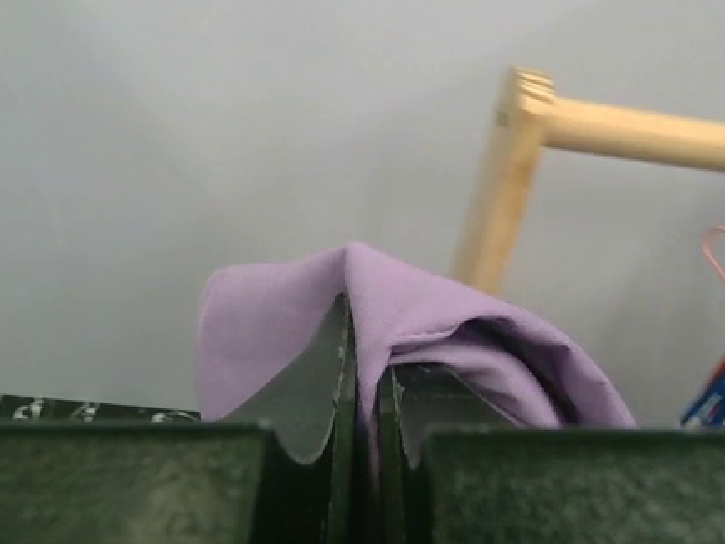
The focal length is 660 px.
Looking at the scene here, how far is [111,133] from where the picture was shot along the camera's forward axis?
66.0 centimetres

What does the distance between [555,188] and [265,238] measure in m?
0.325

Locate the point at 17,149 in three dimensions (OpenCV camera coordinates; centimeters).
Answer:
(-35.3, -12.6, 66.9)

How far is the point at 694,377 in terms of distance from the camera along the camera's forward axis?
0.872 metres

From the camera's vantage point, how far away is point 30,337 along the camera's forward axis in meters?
0.811

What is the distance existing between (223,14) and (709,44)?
1.544ft

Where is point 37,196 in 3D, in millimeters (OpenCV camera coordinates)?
(-346, -81, 700)

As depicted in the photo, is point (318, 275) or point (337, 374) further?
point (318, 275)

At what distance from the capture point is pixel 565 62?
62.2 cm

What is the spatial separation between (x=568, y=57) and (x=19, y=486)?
2.175 feet

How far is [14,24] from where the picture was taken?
59.7cm

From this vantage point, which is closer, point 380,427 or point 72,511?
point 72,511

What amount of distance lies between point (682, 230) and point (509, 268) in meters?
0.203

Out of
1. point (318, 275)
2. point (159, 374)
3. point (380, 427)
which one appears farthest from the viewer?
point (159, 374)

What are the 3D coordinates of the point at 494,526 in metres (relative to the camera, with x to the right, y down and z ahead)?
(0.006, 0.012, 0.032)

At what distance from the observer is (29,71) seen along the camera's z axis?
62.3cm

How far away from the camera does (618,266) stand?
76.6 centimetres

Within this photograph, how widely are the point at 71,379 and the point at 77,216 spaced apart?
0.247 meters

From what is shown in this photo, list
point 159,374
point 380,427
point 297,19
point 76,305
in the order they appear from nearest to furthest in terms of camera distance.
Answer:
point 380,427, point 297,19, point 76,305, point 159,374

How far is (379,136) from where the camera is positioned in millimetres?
665

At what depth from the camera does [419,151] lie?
2.217ft

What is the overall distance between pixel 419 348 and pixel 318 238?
2.070 feet

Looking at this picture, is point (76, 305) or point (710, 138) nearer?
point (710, 138)
